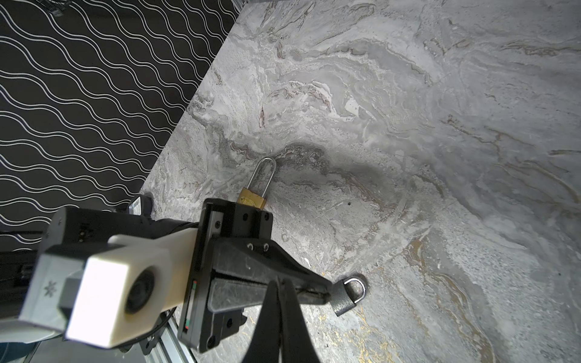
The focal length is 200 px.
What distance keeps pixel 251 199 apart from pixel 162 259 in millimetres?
259

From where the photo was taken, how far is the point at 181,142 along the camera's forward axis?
56.1cm

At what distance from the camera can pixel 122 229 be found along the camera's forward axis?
0.173 metres

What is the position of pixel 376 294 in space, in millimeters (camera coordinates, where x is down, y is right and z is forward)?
(138, 120, 253)

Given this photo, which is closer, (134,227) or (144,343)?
(134,227)

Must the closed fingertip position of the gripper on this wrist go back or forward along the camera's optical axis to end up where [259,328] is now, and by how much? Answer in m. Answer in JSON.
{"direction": "back", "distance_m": 0.028}

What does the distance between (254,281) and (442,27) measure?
1.384 feet

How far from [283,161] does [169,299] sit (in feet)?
0.909

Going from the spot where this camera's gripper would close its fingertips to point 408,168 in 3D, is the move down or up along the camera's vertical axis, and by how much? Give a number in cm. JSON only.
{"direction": "up", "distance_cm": 6.1}

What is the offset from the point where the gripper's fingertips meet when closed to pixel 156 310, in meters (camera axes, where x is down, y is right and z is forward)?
(0.018, -0.066, 0.016)

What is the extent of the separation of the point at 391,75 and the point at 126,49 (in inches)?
24.00

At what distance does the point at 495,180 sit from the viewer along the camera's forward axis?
23.0 centimetres

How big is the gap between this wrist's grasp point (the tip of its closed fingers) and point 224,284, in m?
0.060

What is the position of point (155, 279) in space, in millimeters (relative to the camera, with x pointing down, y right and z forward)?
(52, -67, 109)

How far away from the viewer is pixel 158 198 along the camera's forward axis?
1.753 feet

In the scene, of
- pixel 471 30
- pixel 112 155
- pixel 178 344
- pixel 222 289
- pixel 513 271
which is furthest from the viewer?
pixel 112 155

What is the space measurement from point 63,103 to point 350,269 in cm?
67.4

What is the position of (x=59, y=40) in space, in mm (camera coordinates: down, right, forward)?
(-266, -461, 424)

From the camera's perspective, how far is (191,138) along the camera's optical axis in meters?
0.543

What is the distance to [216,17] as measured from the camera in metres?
0.636

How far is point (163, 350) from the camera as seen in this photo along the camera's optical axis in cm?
38.2

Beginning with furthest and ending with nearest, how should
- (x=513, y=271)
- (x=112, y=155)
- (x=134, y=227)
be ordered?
(x=112, y=155), (x=513, y=271), (x=134, y=227)

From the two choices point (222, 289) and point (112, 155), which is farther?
point (112, 155)

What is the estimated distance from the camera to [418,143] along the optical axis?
0.279m

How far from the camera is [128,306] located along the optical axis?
0.303 feet

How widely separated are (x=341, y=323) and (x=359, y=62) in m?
0.388

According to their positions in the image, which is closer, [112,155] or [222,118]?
[222,118]
